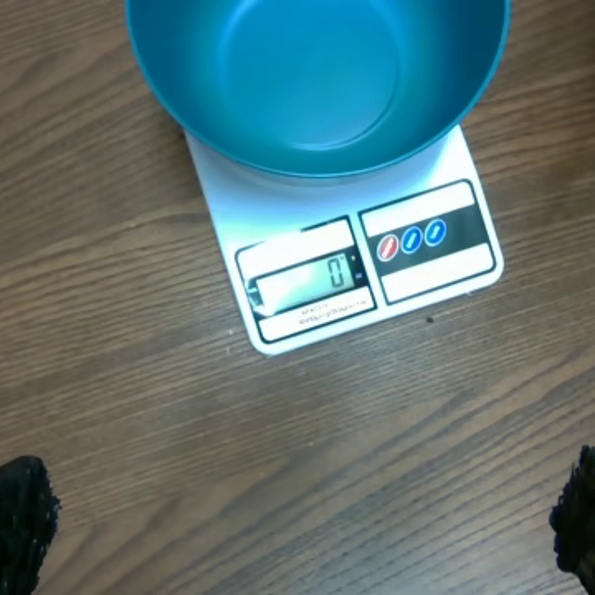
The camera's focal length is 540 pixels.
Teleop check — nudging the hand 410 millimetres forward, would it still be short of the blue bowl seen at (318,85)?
No
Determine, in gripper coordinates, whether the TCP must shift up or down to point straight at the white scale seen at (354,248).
down
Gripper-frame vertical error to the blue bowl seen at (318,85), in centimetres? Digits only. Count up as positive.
5
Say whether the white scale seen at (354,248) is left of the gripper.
No
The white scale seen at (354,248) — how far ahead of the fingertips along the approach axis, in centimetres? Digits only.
21
